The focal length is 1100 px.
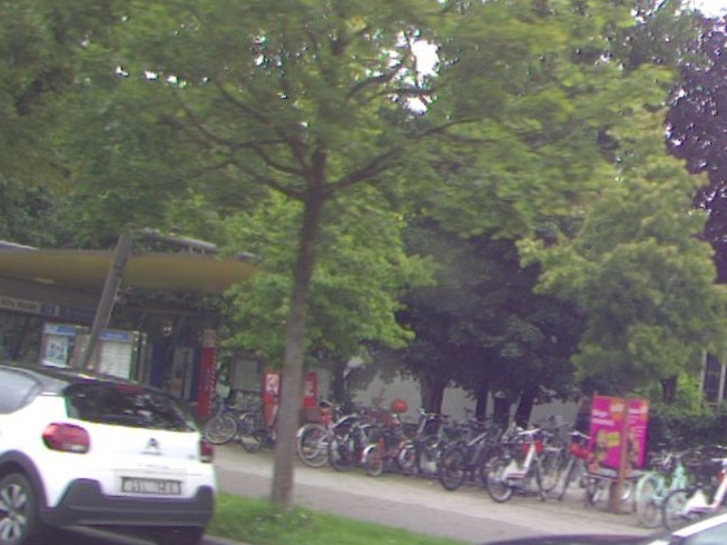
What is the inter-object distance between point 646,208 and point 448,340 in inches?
542

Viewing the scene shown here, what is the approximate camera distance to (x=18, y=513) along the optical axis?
9.45m

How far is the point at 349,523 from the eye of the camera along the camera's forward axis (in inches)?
464

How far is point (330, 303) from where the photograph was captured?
2024 cm

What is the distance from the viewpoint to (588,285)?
16.2 m

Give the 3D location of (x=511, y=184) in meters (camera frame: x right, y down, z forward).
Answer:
(1.74, -1.01, 13.10)

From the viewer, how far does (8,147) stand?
1651 cm

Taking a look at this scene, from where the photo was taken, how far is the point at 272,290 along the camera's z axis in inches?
824

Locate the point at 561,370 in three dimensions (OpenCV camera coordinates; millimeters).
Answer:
(5194, 2421, 28875)

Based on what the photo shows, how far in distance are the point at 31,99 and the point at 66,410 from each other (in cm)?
855

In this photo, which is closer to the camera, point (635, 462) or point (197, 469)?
point (197, 469)

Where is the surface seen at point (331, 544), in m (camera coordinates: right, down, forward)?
(-0.31, 2.47, 10.52)

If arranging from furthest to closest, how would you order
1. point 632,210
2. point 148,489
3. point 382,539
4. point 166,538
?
point 632,210 > point 382,539 > point 166,538 > point 148,489

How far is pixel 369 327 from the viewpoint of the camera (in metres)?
20.8

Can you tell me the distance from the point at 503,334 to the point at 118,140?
17282 mm

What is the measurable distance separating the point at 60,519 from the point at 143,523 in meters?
0.64

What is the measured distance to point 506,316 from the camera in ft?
93.8

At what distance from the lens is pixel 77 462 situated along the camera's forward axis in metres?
9.30

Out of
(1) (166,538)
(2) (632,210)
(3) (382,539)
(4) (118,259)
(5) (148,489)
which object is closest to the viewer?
(5) (148,489)

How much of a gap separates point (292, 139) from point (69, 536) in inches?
163

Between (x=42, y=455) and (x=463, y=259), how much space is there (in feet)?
65.6

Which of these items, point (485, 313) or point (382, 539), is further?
point (485, 313)
